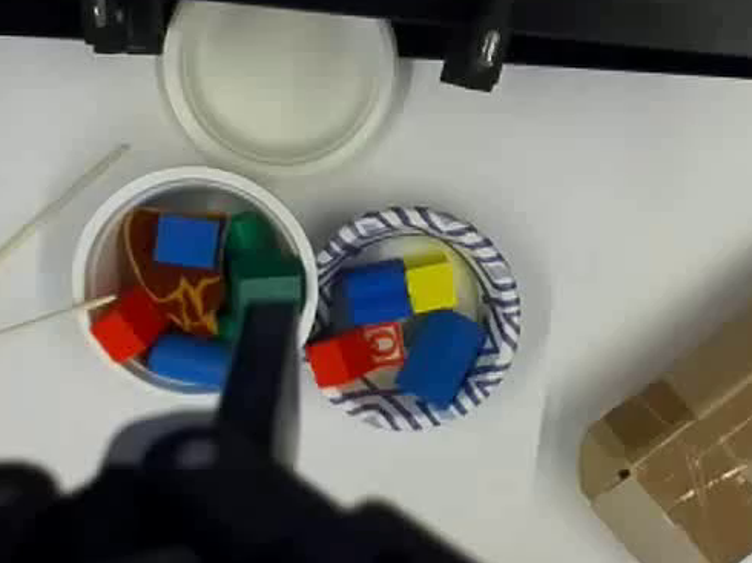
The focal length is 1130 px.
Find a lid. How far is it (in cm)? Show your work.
Pixel: (280, 79)
Edge pixels: (161, 79), (391, 105)
Size in pixels = √((391 − 161)² + (105 − 79)²) = 231 px
Actual size ≈ 14.4 cm
Distance = focal length × actual size ÷ size in pixels = 1130 × 14.4 ÷ 231 = 70.4 cm
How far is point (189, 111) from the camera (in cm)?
70.3
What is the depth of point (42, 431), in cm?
77.7
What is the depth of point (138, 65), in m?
0.731
